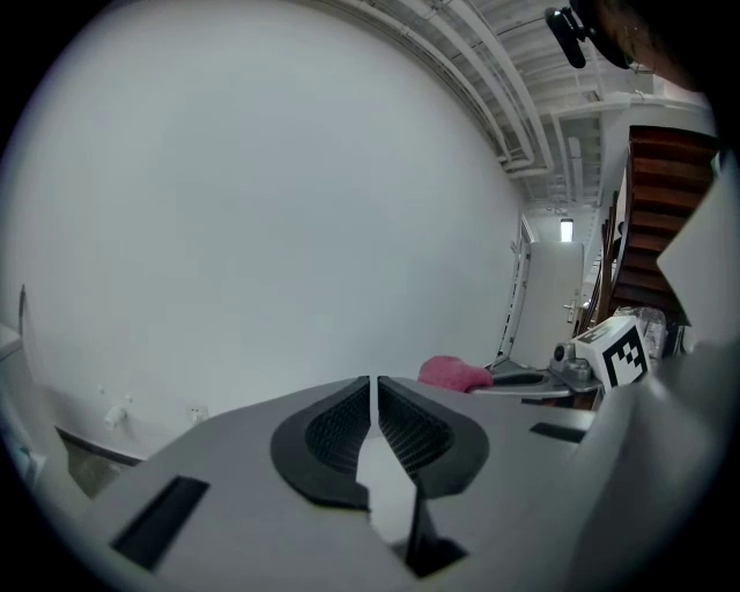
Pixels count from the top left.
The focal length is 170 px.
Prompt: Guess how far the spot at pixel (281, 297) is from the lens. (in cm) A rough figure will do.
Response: It's roughly 50 cm from the lens.

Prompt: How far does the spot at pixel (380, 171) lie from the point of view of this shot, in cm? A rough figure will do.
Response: 62 cm, roughly.

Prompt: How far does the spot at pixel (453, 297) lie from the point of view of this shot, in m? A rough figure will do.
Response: Somewhere near 1.01 m.

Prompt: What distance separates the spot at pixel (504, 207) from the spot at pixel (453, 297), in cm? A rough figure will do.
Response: Close to 128 cm.

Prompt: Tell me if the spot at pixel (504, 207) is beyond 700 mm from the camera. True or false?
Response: True.

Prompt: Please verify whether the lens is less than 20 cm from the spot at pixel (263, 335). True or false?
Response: False.

